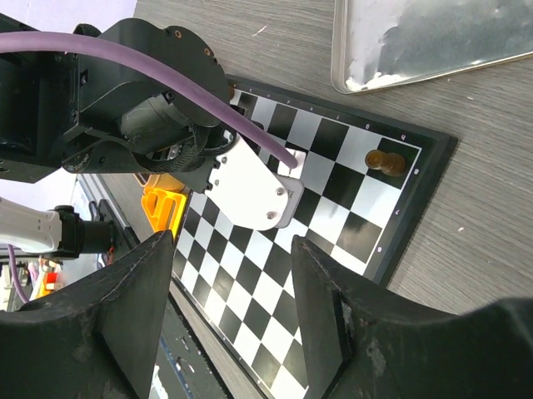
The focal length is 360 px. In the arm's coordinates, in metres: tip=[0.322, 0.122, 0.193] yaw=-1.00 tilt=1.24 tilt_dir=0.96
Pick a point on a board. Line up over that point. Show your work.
Board: at (361, 205)
Spot straight below the gripper: (415, 252)
Gap right in the picture ≈ -0.033 m
Gap up in the picture ≈ 0.038 m
Picture right, in the arm's axes = (cos(yaw), sin(yaw)) = (cos(-1.00), sin(-1.00)) = (0.540, -0.841)
Picture up, in the arm's axes = (-sin(yaw), cos(yaw)) = (0.841, 0.540)
Move = gap right × picture right + gap up × picture up = -0.033 × (0.540, -0.841) + 0.038 × (0.841, 0.540) = (0.014, 0.048) m
Target = tip + move = (0.322, 0.122) + (0.014, 0.048) = (0.336, 0.170) m
Distance to move = √(0.014² + 0.048²) = 0.050 m
Lined up before the move (within 0.02 m)? 0.050 ≥ 0.02, so no
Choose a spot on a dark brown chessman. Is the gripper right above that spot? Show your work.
Dark brown chessman: at (388, 162)
Spot straight below the gripper: (415, 252)
Gap right in the picture ≈ 0.003 m
Gap up in the picture ≈ 0.061 m
Picture right, in the arm's axes = (cos(yaw), sin(yaw)) = (cos(-1.00), sin(-1.00)) = (0.540, -0.841)
Picture up, in the arm's axes = (-sin(yaw), cos(yaw)) = (0.841, 0.540)
Move = gap right × picture right + gap up × picture up = 0.003 × (0.540, -0.841) + 0.061 × (0.841, 0.540) = (0.053, 0.030) m
Target = tip + move = (0.322, 0.122) + (0.053, 0.030) = (0.375, 0.152) m
Distance to move = √(0.053² + 0.030²) = 0.061 m
Lined up (within 0.02 m)? 0.061 ≥ 0.02, so no
